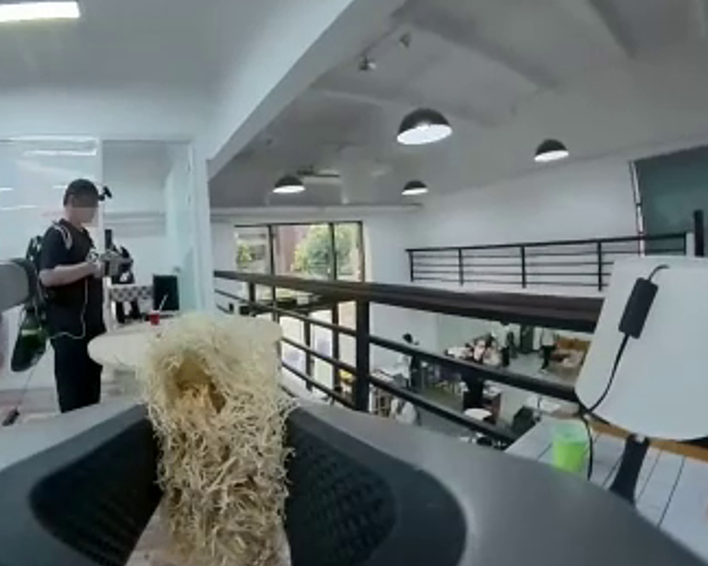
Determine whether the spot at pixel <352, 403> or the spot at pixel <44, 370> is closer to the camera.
The spot at pixel <352, 403>

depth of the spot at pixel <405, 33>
Roughly 3.06 metres

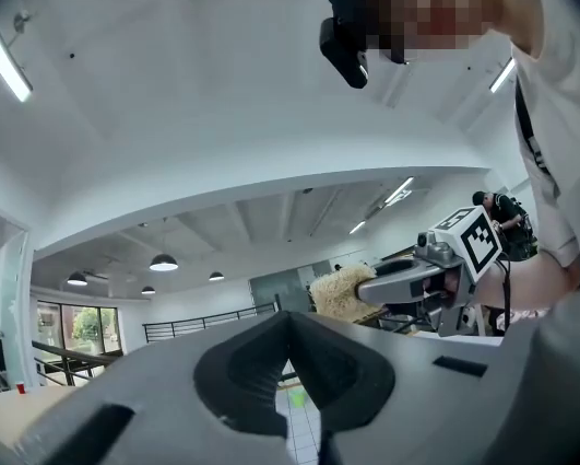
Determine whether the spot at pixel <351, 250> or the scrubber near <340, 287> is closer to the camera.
The scrubber near <340, 287>

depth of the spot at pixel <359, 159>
Roughly 1.50 metres

